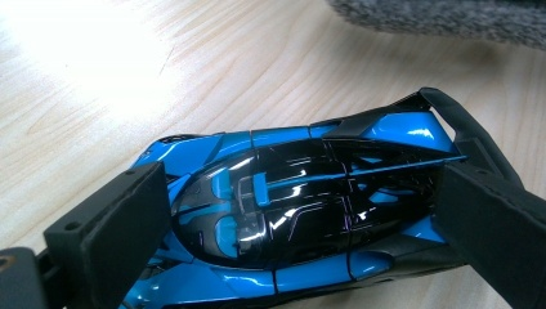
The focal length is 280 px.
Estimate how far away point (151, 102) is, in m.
0.152
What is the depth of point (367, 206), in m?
0.091
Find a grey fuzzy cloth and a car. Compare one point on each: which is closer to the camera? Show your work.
Grey fuzzy cloth: pixel (506, 22), depth ~ 12.2 cm
Car: pixel (301, 201), depth ~ 8.9 cm
Depths: 8.9 < 12.2
Answer: car
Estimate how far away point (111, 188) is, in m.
0.071
